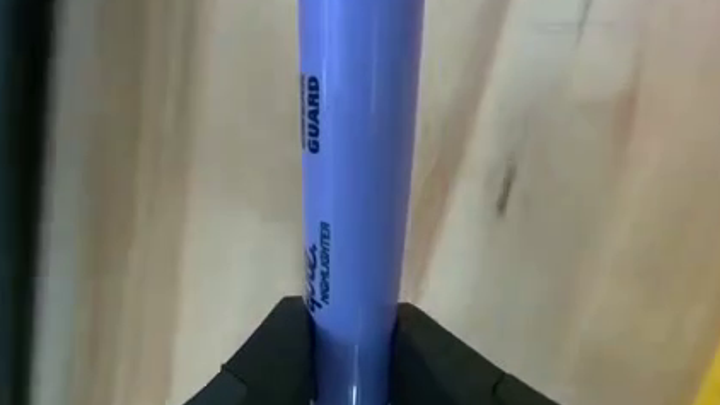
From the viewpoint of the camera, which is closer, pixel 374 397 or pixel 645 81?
pixel 374 397

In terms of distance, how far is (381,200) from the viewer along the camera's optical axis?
0.245 ft

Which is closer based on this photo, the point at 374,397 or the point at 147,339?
the point at 374,397

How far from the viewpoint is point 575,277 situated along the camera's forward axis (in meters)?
0.134

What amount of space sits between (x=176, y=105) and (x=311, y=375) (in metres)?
0.069

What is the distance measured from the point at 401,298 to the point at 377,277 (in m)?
0.056

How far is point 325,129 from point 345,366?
0.035m

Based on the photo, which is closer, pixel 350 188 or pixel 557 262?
pixel 350 188

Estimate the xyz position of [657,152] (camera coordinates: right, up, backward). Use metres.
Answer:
(0.064, 0.011, -0.128)

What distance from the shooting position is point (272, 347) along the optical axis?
7.9 cm

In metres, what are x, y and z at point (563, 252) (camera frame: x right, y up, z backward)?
(0.047, -0.012, -0.133)

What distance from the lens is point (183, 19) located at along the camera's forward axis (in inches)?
4.50

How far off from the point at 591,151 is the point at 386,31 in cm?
7.6

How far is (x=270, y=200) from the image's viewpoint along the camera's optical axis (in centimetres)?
12.5

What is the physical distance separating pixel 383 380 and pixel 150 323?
0.237ft

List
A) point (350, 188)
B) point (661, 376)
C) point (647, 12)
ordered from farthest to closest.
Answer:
point (661, 376) → point (647, 12) → point (350, 188)

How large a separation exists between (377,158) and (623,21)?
76 millimetres

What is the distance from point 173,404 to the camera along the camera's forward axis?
0.138 metres

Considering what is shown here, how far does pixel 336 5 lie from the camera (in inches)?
2.63

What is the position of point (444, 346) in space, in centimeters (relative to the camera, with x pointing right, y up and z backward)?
(1.3, -2.2, -8.5)

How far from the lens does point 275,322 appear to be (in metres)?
0.092

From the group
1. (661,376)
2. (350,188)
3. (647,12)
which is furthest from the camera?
(661,376)

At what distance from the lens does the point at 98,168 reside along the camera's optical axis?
0.397 feet
